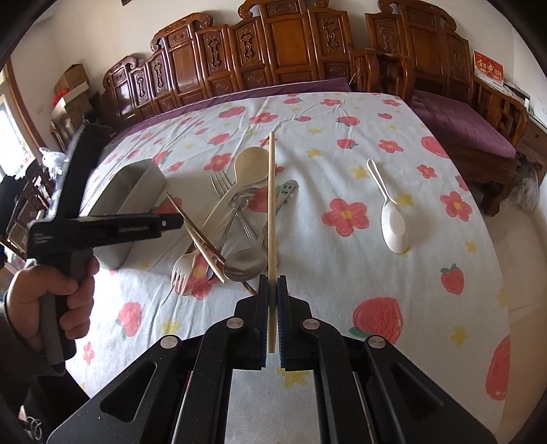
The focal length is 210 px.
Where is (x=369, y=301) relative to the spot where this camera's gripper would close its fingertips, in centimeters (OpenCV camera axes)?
(8.8, 2.9, 4.1)

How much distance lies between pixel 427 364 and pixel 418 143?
0.355 m

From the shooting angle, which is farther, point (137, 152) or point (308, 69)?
point (308, 69)

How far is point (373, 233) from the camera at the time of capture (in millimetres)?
212

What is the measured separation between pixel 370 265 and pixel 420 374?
158 millimetres

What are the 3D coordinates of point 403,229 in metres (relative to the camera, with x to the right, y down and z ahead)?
(0.138, -0.001, 0.192)

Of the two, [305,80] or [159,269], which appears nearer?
[159,269]

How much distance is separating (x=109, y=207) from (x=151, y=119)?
1.284 meters

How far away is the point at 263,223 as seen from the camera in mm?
250

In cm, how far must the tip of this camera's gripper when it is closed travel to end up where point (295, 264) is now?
8.3

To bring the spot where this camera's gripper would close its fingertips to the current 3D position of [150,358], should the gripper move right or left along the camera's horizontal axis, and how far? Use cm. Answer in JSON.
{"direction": "left", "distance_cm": 4.2}

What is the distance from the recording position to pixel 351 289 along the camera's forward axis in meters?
0.182

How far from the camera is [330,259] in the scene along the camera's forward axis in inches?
8.07

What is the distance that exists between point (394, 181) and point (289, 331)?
0.855ft

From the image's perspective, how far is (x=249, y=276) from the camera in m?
0.190

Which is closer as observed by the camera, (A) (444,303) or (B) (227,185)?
(A) (444,303)

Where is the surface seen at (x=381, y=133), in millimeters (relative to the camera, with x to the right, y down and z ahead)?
(206, -185, 330)

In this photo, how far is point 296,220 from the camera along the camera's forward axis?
0.243m

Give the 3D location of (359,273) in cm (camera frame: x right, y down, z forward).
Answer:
(8.5, 4.2, 18.9)

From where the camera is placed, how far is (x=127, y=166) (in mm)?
349

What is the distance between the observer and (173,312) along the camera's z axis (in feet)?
0.657

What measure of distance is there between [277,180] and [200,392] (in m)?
0.276

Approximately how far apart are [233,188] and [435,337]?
28.8cm

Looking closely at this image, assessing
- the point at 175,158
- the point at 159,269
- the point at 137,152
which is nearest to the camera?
the point at 159,269

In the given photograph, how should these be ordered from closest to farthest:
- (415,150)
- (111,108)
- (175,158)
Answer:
1. (415,150)
2. (175,158)
3. (111,108)

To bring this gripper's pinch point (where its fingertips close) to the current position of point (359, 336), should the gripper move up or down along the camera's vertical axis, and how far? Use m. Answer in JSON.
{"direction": "down", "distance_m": 0.055}

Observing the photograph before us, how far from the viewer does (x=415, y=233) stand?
0.655ft
